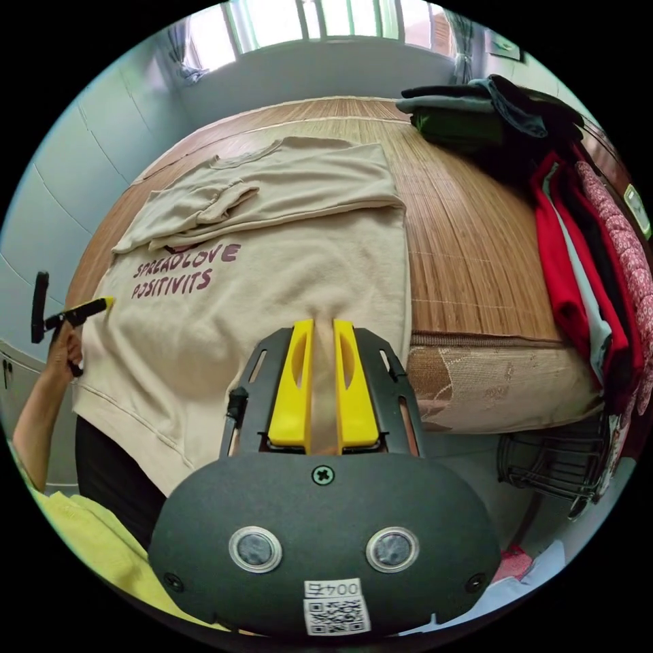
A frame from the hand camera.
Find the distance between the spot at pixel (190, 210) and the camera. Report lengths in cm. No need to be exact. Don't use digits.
thirty centimetres
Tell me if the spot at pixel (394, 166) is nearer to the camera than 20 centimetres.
nope
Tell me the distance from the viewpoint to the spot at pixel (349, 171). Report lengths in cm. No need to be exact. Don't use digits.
thirty-one centimetres
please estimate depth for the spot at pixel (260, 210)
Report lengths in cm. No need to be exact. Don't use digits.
twenty-eight centimetres
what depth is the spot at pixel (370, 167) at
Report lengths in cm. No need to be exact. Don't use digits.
thirty-one centimetres
